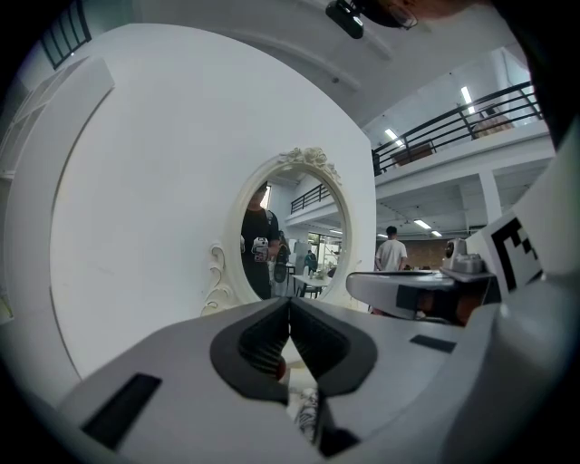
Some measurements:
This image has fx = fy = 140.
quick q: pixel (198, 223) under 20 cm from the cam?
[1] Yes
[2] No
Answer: 2
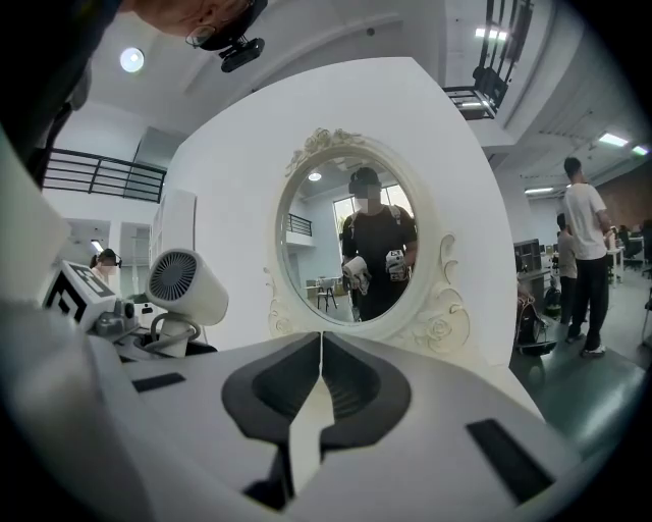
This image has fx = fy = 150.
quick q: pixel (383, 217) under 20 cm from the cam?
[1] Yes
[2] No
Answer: 2
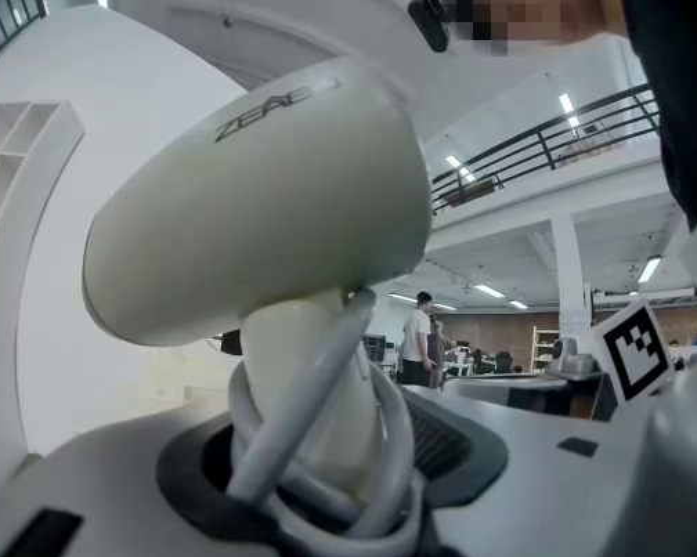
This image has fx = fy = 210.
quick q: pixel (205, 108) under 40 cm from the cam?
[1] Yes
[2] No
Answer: 2
